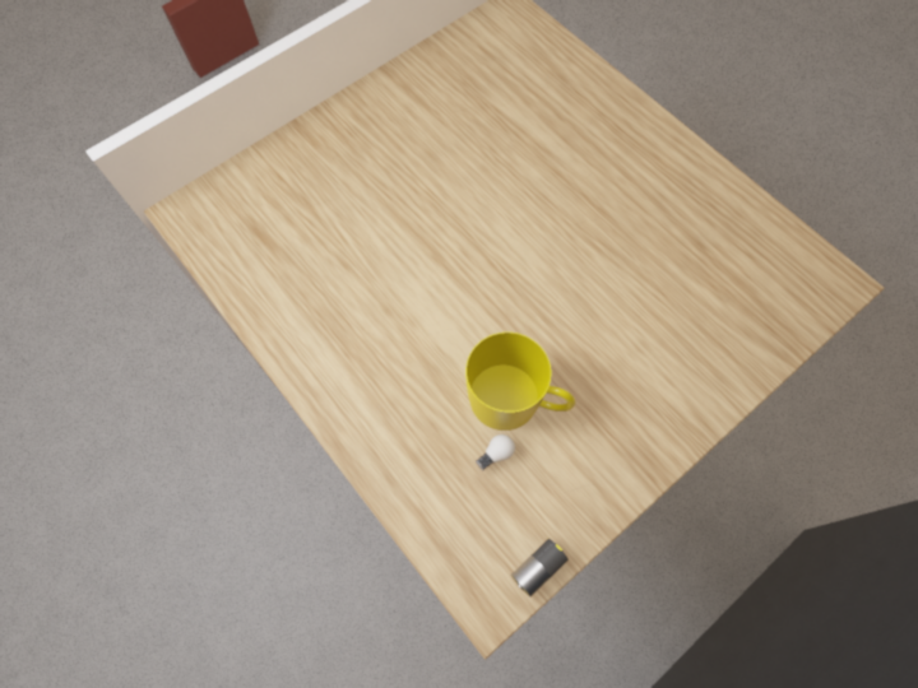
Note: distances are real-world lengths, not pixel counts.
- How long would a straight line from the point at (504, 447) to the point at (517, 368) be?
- 117 mm.
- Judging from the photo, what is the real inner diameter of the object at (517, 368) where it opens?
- 97 mm.
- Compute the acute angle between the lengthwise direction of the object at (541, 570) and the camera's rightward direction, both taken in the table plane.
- 42 deg.
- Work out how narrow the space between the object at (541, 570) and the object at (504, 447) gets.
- 104 mm.
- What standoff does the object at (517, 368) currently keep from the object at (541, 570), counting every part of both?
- 137 mm.
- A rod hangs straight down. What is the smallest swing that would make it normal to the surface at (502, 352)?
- 87 deg.
